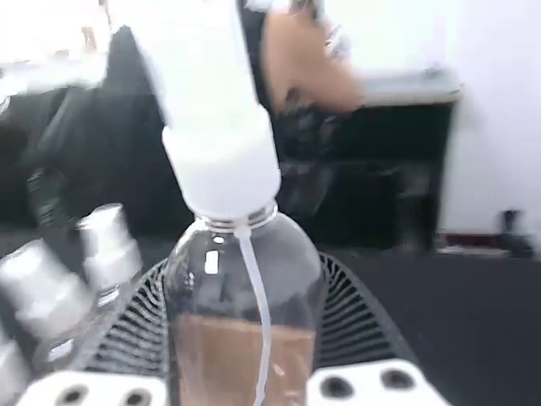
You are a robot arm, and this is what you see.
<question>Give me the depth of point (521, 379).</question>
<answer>24.4 cm</answer>
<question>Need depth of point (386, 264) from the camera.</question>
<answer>36.5 cm</answer>
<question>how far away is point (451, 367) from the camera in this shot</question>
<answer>26.1 cm</answer>
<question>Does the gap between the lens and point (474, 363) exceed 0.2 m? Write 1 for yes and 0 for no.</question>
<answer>1</answer>
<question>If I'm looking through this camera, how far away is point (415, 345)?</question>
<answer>28.1 cm</answer>
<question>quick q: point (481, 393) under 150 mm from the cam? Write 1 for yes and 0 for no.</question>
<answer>0</answer>
